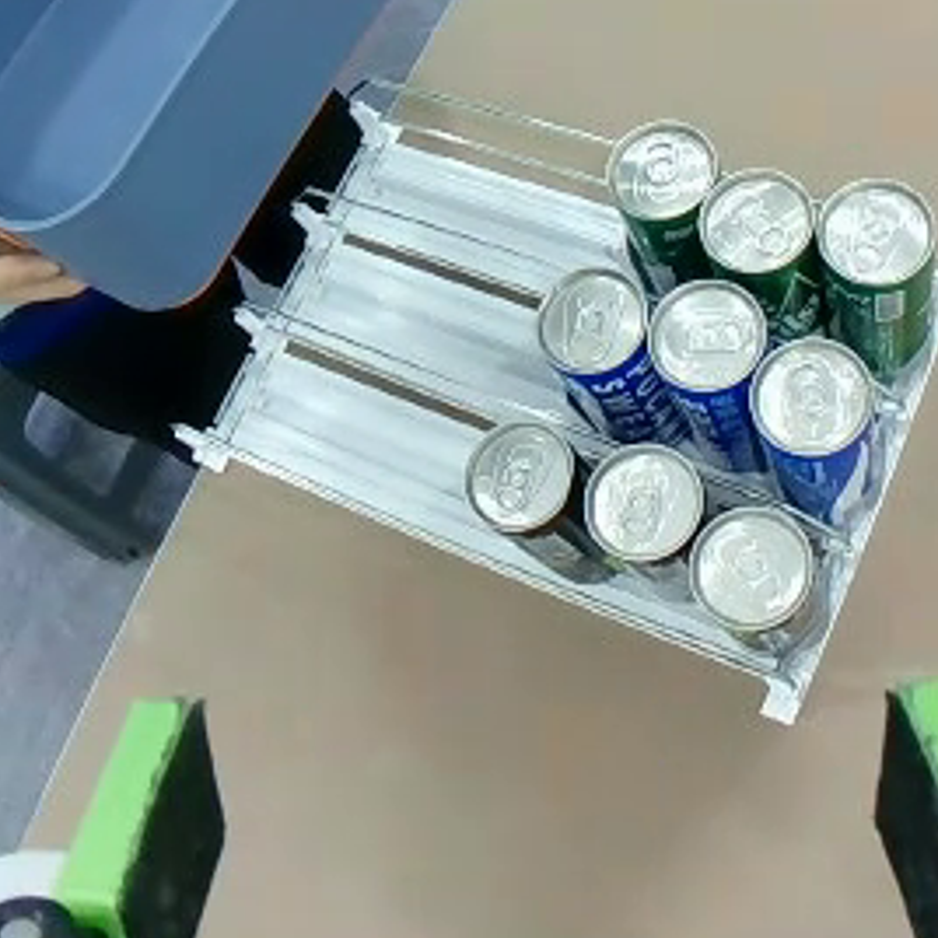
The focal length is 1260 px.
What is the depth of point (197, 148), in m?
0.482
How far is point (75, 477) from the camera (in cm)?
160.3
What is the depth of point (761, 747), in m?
0.597
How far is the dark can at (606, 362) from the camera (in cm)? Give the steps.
Real span ≈ 3.8 cm
Edges: (563, 377), (646, 350)
Span in the image = sqrt((646 - 563)^2 + (377 - 350)^2) = 87 px
Distance = focal length * real span / span in the image = 1260 * 3.8 / 87 = 55.0 cm
